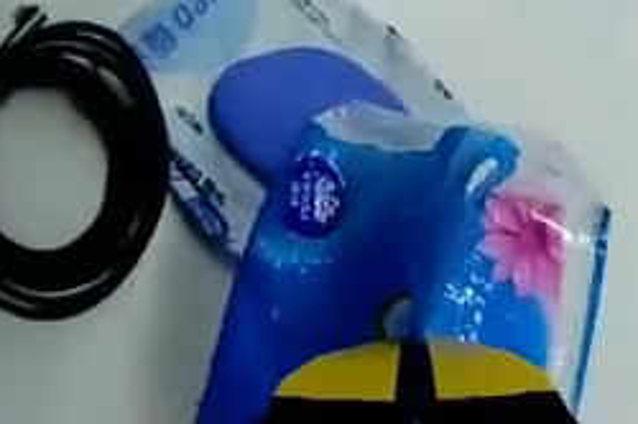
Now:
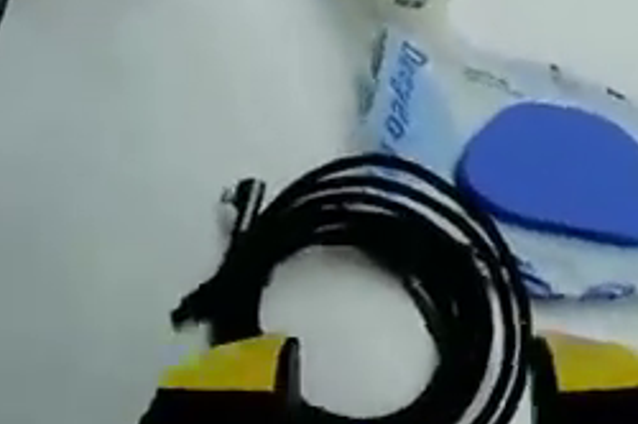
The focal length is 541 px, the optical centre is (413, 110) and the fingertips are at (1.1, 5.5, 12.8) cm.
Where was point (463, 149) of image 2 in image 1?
[232, 64]
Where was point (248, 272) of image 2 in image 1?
out of view
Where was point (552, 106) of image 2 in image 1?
[359, 67]
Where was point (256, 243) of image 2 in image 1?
[5, 63]
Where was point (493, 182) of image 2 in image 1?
[241, 109]
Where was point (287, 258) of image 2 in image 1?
[27, 89]
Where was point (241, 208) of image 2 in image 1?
[18, 27]
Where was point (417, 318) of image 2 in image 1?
[100, 190]
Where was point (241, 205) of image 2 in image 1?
[19, 25]
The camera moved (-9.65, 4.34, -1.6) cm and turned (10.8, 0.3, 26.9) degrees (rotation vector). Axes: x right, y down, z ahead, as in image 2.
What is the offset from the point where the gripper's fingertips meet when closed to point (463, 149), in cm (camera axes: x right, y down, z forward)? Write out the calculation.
Match in image 1: (232, 64)
Lens distortion: small
With the camera's turn undone = (232, 64) rotated by (-10.8, -0.3, -26.9) degrees = (249, 252)
Disparity in x = 249 - 463 = -214 px
Pixels from centre = 249 - 413 = -164 px
Depth = (focal length * move right - pixels from centre * move ahead) / disparity = (541 * (-9.65) - (-164) * (-1.6)) / (-214) = (-5220.65 - 262.4) / (-214) = -5483.05 / (-214) = 25.6 cm
Right of the camera = (x - centre x) * depth / focal length = (463 - 413) * 25.6 / 541 = 2.4 cm
Down from the camera = (y - centre y) * depth / focal length = (149 - 110) * 25.6 / 541 = 1.8 cm
From the fingertips = (right, down, depth) - fingertips = (2.4, 1.8, 25.6) - (1.1, 5.5, 12.8) = (1.3, -3.7, 12.8) cm
Between the fingers? no
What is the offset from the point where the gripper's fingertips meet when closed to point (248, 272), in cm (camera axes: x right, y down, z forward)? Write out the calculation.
Match in image 1: out of view, so can't triangulate
Depth: about 18.2 cm
Right of the camera: about -5.9 cm
Down from the camera: about 5.8 cm
From the fingertips = (right, down, depth) - fingertips = (-5.9, 5.8, 18.2) - (1.1, 5.5, 12.8) = (-7.0, 0.3, 5.4) cm
Between the fingers? no
